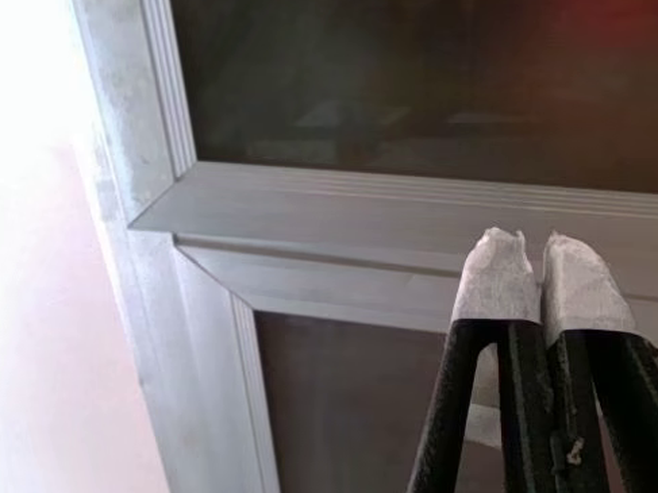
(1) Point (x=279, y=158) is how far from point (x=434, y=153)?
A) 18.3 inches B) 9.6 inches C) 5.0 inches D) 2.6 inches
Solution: D) 2.6 inches
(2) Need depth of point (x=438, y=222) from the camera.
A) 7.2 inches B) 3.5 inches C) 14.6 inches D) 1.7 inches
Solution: C) 14.6 inches
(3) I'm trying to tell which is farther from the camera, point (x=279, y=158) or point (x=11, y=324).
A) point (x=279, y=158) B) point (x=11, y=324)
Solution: B) point (x=11, y=324)
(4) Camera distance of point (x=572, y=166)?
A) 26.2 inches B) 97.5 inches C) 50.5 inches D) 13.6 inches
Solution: D) 13.6 inches
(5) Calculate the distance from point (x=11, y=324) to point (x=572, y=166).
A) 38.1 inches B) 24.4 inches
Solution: B) 24.4 inches
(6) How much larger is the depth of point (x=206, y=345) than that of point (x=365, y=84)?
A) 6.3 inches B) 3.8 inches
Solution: B) 3.8 inches
